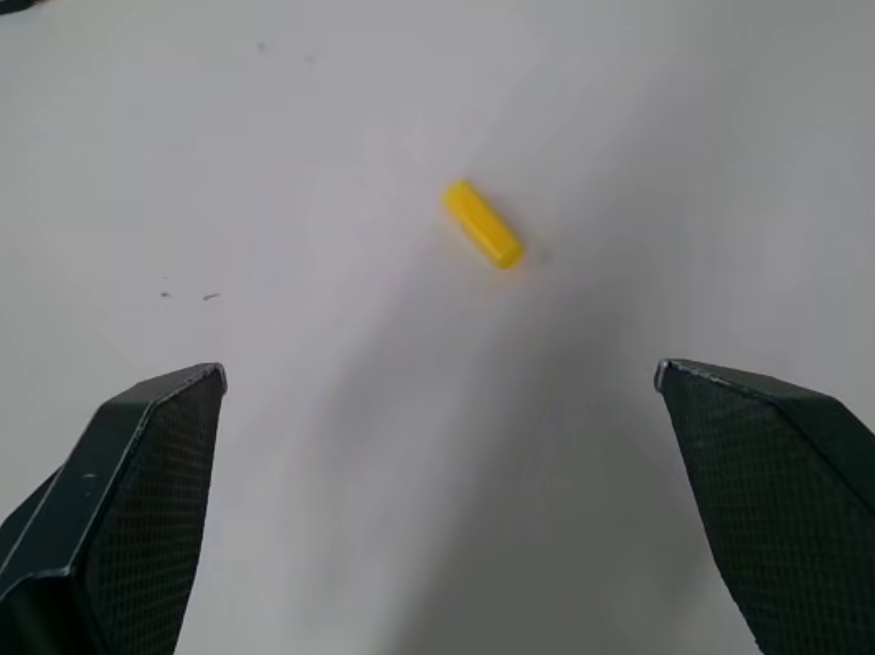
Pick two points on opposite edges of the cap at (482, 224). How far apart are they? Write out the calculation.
True size ≈ 3.5 cm
Edges: (449, 187), (518, 263)
Size in pixels = √((518 − 449)² + (263 − 187)²) = 103 px
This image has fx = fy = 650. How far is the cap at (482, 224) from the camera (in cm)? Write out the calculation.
Depth = focal length × true size ÷ size in pixels = 650 × 3.5 ÷ 103 = 22.1 cm
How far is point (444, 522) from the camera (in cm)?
17.4
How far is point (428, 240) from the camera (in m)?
0.219
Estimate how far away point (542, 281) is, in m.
0.202
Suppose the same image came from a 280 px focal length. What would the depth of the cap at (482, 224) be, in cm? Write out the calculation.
Depth = focal length × true size ÷ size in pixels = 280 × 3.5 ÷ 103 = 9.5 cm
